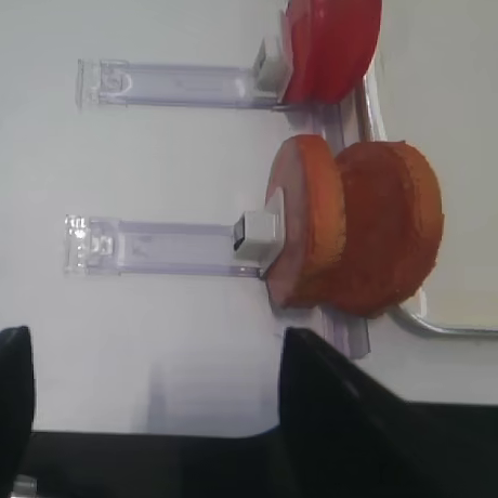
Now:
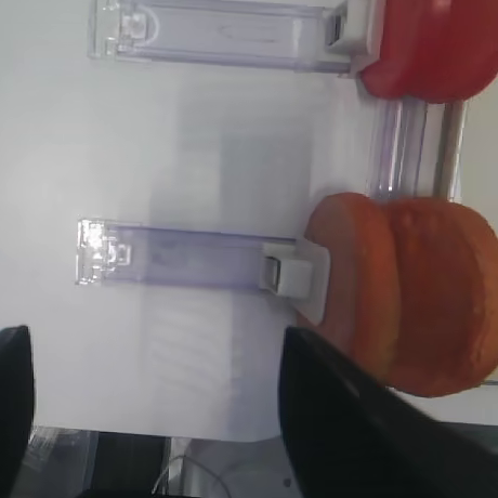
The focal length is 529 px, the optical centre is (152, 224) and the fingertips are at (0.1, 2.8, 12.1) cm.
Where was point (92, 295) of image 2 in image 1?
[81, 286]
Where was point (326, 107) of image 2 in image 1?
[264, 131]
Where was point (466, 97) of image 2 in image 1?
[361, 79]
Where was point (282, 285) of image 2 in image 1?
[246, 233]
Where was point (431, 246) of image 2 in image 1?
[366, 172]
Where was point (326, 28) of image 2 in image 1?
[254, 73]
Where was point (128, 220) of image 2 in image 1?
[108, 216]
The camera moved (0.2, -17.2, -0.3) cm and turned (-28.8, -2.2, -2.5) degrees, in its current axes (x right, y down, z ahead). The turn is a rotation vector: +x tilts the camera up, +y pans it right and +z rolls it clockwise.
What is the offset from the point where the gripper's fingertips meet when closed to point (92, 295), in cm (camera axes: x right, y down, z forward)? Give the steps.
Same point in image 1: (81, 286)
Lens distortion: small
With the camera's turn undone = (81, 286) rotated by (28.8, 2.2, 2.5) degrees = (101, 6)
Shift in y = 6 - 295 = -289 px
Pixels from centre = 6 - 224 = -218 px
Depth = (focal length * move down - pixels from centre * move ahead) / shift = (529 * (-17.2) - (-218) * (-0.3)) / (-289) = (-9098.8 - 65.4) / (-289) = -9164.2 / (-289) = 31.7 cm
Right of the camera = (x - centre x) * depth / focal length = (92 - 152) * 31.7 / 529 = -3.6 cm
Down from the camera = (y - centre y) * depth / focal length = (295 - 224) * 31.7 / 529 = 4.3 cm
From the fingertips = (right, down, depth) - fingertips = (-3.6, 4.3, 31.7) - (0.1, 2.8, 12.1) = (-3.7, 1.5, 19.6) cm
Would the fingertips close on that exact spot? no
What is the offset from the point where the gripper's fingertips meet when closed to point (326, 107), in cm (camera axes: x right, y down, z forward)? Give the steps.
Same point in image 1: (264, 131)
Lens distortion: small
With the camera's turn undone = (264, 131) rotated by (28.8, 2.2, 2.5) degrees = (330, -196)
Shift in y = -196 - 107 = -303 px
Pixels from centre = -196 - 224 = -420 px
Depth = (focal length * move down - pixels from centre * move ahead) / shift = (529 * (-17.2) - (-420) * (-0.3)) / (-303) = (-9098.8 - 126) / (-303) = -9224.8 / (-303) = 30.4 cm
Right of the camera = (x - centre x) * depth / focal length = (326 - 152) * 30.4 / 529 = 10.0 cm
Down from the camera = (y - centre y) * depth / focal length = (107 - 224) * 30.4 / 529 = -6.7 cm
From the fingertips = (right, down, depth) - fingertips = (10.0, -6.7, 30.4) - (0.1, 2.8, 12.1) = (9.9, -9.5, 18.3) cm
Would the fingertips close on that exact spot? no
